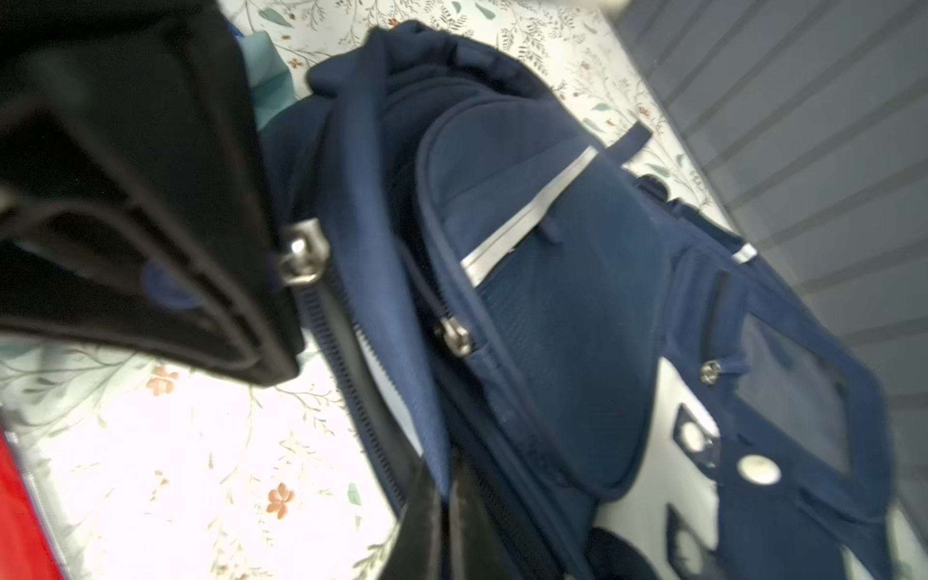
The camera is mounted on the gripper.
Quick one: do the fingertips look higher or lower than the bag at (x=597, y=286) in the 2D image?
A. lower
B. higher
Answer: A.
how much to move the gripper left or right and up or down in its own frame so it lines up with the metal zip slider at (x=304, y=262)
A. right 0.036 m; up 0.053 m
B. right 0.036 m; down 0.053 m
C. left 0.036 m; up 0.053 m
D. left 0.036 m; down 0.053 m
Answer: C.
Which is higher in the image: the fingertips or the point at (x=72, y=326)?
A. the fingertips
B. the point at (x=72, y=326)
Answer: B.
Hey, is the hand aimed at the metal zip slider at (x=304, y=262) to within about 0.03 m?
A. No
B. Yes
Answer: A.
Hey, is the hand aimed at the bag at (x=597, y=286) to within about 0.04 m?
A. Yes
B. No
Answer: B.
